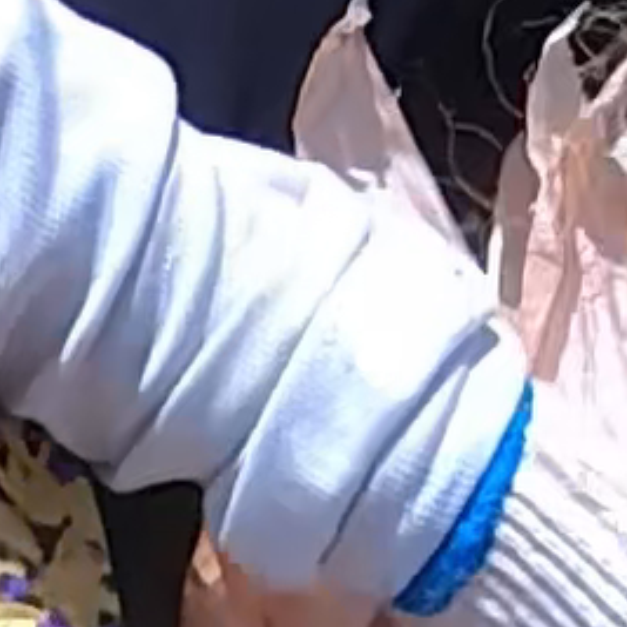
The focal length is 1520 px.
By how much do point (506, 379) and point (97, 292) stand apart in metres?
0.087

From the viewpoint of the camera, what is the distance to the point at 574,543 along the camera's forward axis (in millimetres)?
309

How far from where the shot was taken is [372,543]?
315mm

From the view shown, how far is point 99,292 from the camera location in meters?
0.313

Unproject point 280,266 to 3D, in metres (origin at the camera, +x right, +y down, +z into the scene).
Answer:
(-0.007, -0.010, 0.318)

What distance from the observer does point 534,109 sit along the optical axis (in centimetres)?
40.3

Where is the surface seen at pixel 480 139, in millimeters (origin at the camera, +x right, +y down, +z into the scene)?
(45, -47, 407)

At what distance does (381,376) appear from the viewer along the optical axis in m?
0.305

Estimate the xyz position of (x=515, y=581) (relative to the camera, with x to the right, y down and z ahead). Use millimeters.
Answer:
(40, 53, 309)

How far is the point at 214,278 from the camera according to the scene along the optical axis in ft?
1.035

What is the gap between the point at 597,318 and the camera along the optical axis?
0.399m

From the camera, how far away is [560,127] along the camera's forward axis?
1.318ft

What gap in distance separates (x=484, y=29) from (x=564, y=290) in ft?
0.259

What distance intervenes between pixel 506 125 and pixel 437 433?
128 mm

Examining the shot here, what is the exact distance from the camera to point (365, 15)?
40.9cm

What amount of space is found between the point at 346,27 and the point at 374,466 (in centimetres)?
14.8

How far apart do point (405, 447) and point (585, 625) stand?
50 mm
